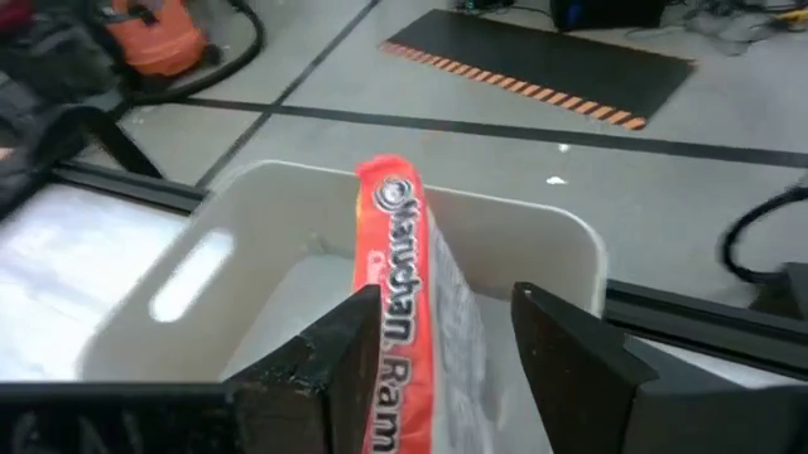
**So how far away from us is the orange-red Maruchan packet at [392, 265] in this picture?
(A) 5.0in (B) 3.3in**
A

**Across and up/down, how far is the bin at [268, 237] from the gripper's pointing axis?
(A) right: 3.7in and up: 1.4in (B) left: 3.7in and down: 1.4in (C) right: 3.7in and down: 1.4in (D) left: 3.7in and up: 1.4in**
B

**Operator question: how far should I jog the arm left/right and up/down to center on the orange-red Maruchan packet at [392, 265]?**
Left: 0.6in and up: 0.0in.

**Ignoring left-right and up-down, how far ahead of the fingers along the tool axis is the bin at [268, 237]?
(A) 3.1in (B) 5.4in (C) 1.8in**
B

